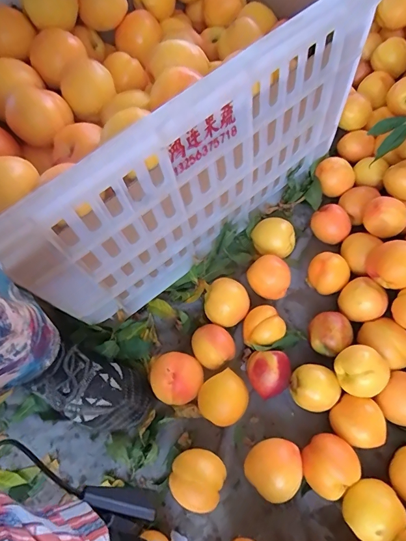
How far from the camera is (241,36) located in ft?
1.533

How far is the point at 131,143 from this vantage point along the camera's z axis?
12.57 inches

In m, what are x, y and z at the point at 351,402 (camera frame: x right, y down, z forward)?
(0.184, 0.164, 0.454)

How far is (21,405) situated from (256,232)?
426 mm

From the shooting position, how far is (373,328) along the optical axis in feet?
1.584

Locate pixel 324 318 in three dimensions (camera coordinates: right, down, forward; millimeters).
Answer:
(163, 65, 490)

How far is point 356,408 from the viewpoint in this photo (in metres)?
0.450

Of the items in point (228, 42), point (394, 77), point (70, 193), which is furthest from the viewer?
point (394, 77)

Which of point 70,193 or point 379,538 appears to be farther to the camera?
point 379,538

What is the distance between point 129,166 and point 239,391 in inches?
12.02

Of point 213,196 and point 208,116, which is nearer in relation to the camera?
point 208,116

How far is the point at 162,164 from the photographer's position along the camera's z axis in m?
0.368

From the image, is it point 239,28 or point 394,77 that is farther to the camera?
point 394,77

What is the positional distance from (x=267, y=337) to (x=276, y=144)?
25.9cm

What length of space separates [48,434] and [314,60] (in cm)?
58.1

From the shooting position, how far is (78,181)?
31.6 centimetres

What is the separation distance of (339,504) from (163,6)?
0.720 metres

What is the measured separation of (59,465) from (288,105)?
0.549 meters

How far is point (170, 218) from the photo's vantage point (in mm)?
448

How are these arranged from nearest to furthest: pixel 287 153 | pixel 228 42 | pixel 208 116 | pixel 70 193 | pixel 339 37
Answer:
pixel 70 193 < pixel 208 116 < pixel 339 37 < pixel 228 42 < pixel 287 153

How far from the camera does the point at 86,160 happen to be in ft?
0.992

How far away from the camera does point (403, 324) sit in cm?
46.7

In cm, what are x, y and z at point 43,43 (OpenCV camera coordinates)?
(-19.2, -27.4, 44.5)
